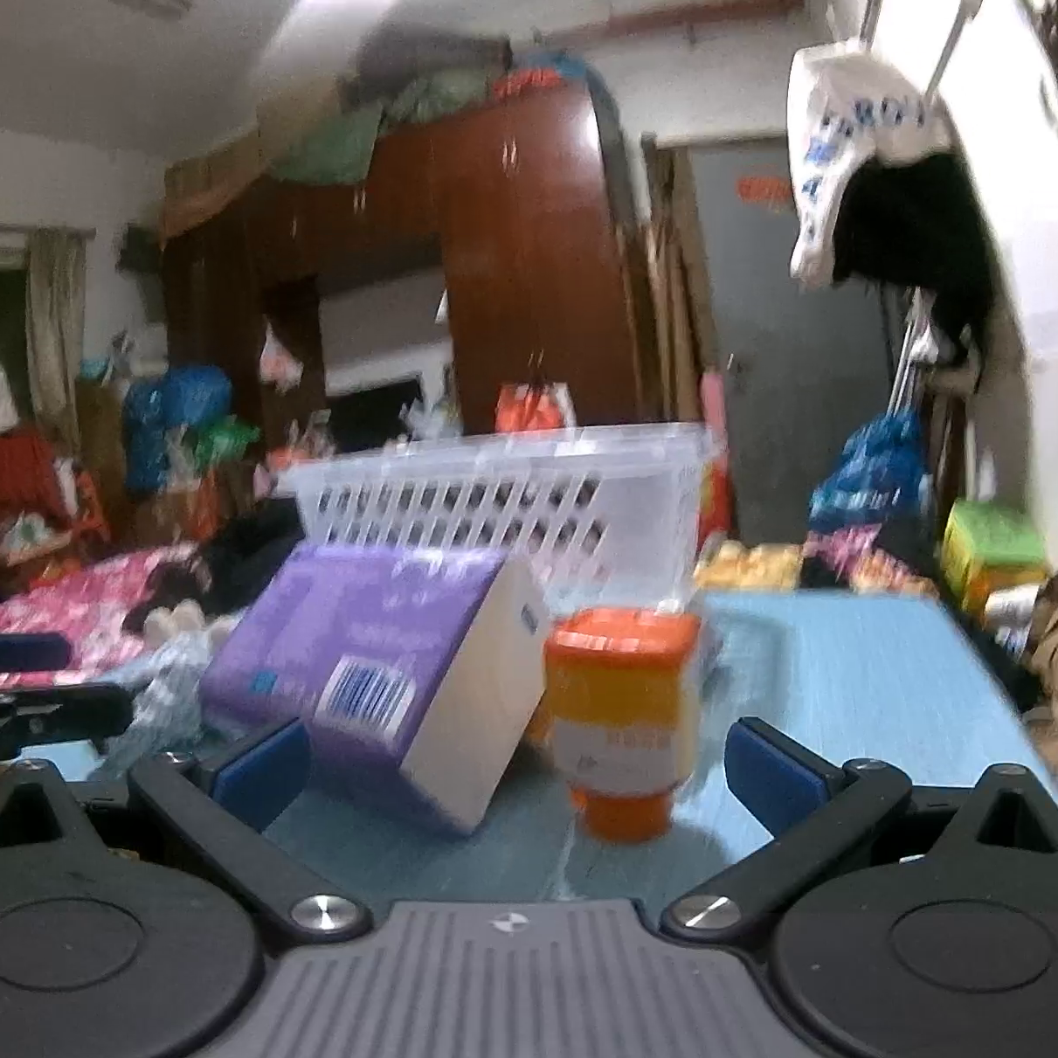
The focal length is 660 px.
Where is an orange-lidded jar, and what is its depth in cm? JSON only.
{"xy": [622, 667], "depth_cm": 19.4}
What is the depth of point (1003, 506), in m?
1.079
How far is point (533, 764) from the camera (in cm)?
28.1
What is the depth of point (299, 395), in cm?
337.6
